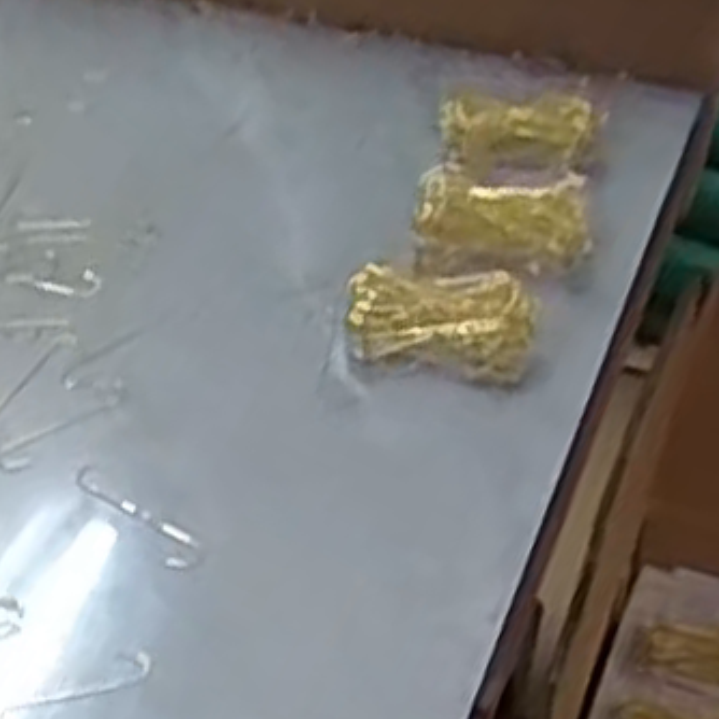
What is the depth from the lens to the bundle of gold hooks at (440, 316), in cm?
58.2
